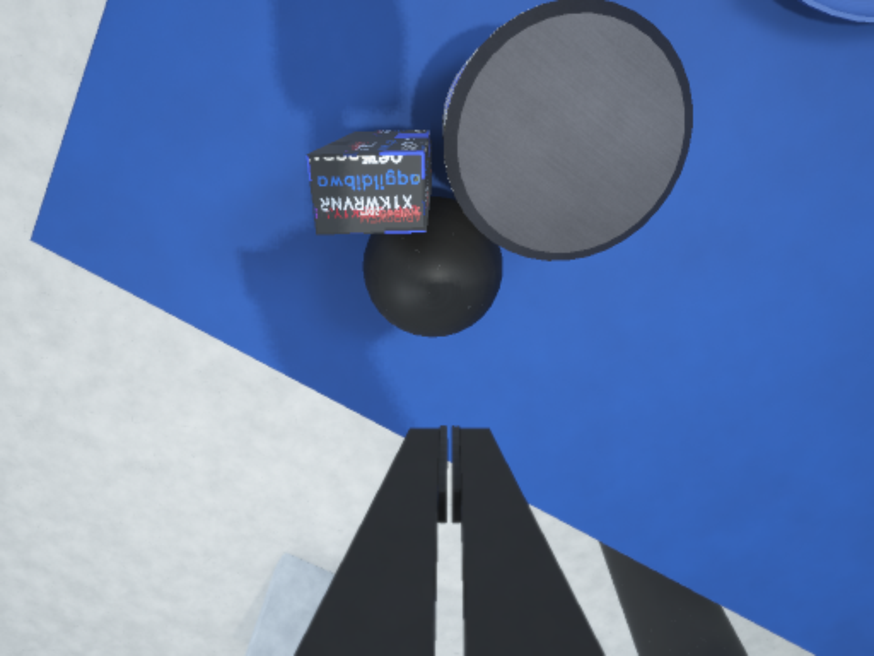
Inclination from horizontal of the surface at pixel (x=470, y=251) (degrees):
43
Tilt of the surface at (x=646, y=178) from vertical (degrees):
90
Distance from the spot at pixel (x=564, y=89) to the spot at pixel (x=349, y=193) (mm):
72
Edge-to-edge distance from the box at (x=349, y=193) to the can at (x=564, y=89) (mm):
6
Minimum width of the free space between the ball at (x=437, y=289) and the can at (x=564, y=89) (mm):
5
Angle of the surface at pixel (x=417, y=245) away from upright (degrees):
53
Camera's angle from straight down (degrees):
25
